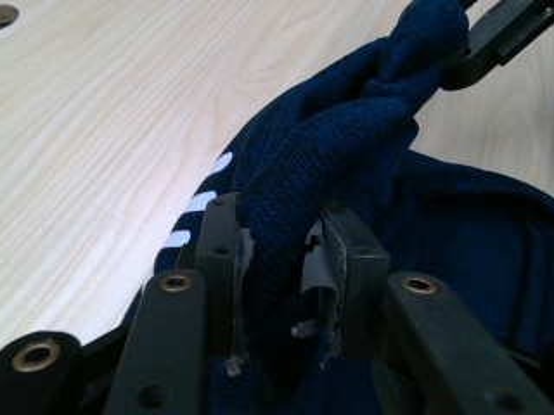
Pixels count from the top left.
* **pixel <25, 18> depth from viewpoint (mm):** 338
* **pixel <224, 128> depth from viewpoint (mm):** 270
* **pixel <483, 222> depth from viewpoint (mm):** 225
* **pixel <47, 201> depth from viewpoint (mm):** 226
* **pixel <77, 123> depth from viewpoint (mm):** 265
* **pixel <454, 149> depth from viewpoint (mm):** 273
